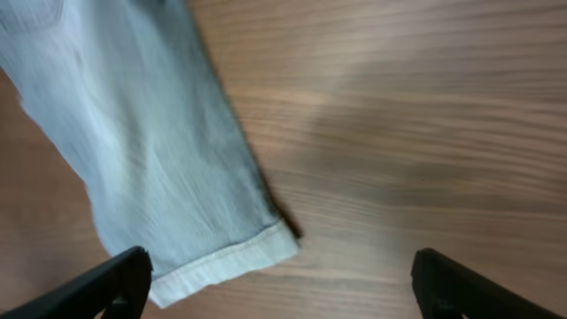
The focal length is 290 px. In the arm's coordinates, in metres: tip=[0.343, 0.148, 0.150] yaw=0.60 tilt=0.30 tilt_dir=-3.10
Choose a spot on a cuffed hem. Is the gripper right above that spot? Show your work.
Cuffed hem: at (257, 253)
Where the gripper would land: (330, 151)
Gap right in the image ≈ -0.067 m
Gap up in the image ≈ -0.113 m
Image right, in the arm's axes = (cos(yaw), sin(yaw)) = (cos(0.60), sin(0.60)) = (0.825, 0.565)
Image up, in the arm's axes = (-sin(yaw), cos(yaw)) = (-0.565, 0.825)
Move = gap right × image right + gap up × image up = -0.067 × (0.825, 0.565) + (-0.113) × (-0.565, 0.825) = (0.009, -0.131) m
Target = tip + move = (0.343, 0.148) + (0.009, -0.131) = (0.352, 0.017) m
Length of the move = √(0.009² + (-0.131)²) = 0.131 m
Lined up (within 0.02 m)? 0.131 ≥ 0.02, so no
